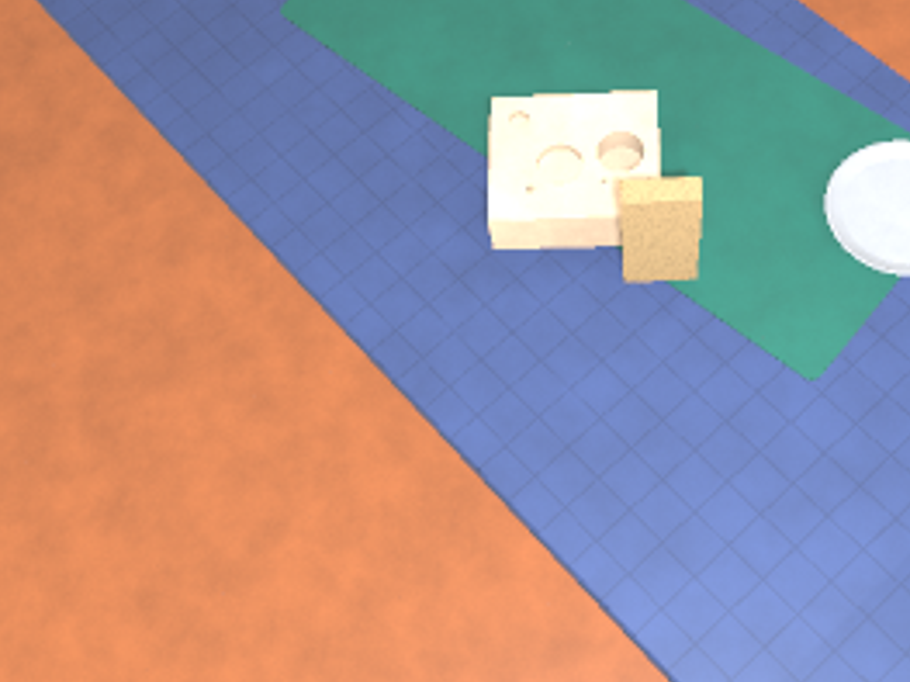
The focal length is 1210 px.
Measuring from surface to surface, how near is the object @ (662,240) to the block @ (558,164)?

0.015 m.

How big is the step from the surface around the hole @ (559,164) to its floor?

0.009 m.

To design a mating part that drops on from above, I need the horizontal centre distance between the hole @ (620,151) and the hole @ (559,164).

0.053 m.

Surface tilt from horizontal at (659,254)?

90 degrees.

